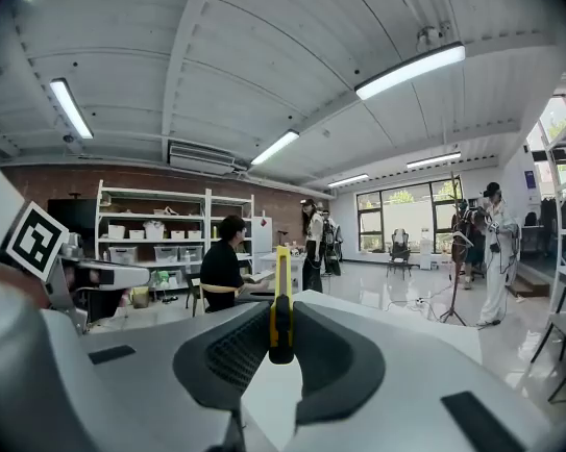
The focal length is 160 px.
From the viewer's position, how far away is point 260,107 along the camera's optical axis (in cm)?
190.4

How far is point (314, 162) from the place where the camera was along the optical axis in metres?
3.72

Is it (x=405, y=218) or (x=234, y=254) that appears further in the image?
(x=405, y=218)

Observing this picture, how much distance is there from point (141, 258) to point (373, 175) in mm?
6185

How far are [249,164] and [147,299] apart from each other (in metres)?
3.40

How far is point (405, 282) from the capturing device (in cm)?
266.0

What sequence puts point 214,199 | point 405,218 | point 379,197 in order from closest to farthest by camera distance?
point 214,199
point 405,218
point 379,197

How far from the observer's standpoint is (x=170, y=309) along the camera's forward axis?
1.83 m

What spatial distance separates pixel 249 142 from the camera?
2761mm

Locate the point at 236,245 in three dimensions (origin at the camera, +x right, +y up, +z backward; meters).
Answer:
(-0.416, -0.170, -1.359)

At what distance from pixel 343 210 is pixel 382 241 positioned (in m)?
1.69

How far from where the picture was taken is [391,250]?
13.714 feet

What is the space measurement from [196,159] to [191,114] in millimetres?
1003

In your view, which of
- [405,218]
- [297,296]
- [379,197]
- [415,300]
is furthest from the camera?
[379,197]

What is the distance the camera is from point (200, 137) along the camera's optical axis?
2.45 metres

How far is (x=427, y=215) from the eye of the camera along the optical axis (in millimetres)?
3562

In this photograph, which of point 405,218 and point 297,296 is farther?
point 405,218

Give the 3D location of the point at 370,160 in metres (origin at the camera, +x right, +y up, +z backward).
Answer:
(1.955, 1.469, -3.122)

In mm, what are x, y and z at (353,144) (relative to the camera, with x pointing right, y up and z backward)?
(1411, 1645, -2797)

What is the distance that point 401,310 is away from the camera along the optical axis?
5.509ft

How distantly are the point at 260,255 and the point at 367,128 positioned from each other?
10.672 ft

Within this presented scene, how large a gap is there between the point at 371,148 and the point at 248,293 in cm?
359.2

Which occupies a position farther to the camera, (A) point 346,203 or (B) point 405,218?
(A) point 346,203
